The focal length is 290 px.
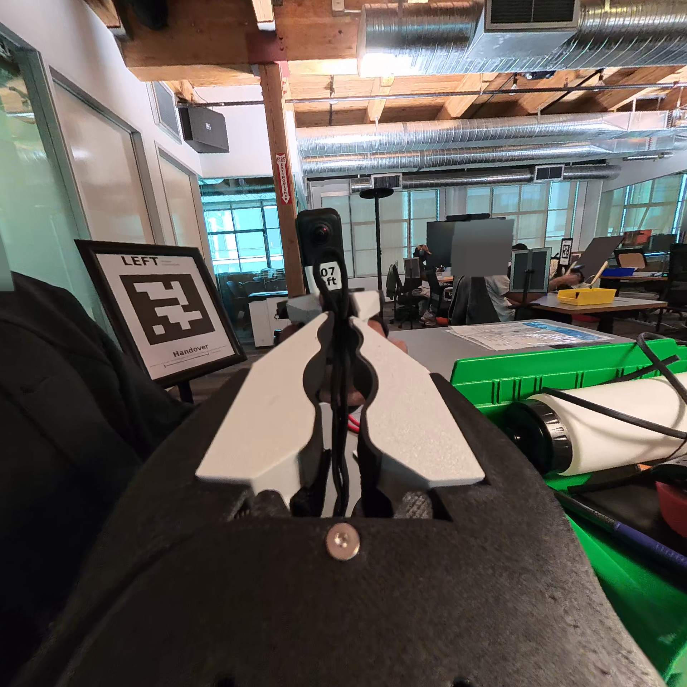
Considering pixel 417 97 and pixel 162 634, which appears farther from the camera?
pixel 417 97

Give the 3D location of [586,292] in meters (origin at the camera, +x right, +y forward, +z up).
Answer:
(1.806, 2.141, 0.376)

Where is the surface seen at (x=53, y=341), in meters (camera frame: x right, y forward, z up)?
(-0.273, 0.271, 0.002)

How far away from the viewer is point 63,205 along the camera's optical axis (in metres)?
1.90

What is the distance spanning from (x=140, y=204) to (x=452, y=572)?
3525mm

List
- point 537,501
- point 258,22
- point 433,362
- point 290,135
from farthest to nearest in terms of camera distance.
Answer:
point 290,135
point 258,22
point 433,362
point 537,501

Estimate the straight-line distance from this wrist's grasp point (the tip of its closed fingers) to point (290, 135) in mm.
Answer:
4175

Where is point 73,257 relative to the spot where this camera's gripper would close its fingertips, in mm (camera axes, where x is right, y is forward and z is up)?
(-1834, 1810, 569)

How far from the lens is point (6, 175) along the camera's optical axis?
1640 millimetres

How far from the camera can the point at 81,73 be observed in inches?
79.20

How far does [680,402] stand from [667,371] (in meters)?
0.03

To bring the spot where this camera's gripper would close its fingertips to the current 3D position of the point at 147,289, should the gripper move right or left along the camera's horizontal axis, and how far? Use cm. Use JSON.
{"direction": "left", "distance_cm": 40.3}

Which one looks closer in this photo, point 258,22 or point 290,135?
point 258,22

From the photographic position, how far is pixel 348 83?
3.64 metres

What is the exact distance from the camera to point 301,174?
14.758 ft

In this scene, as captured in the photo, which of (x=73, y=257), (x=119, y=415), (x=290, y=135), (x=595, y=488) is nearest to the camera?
(x=595, y=488)

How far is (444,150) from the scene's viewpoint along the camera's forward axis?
4.54 meters

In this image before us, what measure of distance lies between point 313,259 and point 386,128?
479.4cm

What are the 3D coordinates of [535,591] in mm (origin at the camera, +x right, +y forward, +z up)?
(30, 46, -39)

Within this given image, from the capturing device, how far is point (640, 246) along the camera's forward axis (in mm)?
4928

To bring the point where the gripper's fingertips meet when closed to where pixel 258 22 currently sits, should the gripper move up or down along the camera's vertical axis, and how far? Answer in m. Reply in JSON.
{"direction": "up", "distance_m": 2.614}

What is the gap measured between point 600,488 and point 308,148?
4.94 meters

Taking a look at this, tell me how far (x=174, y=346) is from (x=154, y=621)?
649 millimetres

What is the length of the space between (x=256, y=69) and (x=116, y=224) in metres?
1.89

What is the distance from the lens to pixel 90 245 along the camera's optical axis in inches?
21.23

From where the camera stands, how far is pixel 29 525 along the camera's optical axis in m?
0.18

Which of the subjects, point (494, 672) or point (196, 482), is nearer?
point (494, 672)
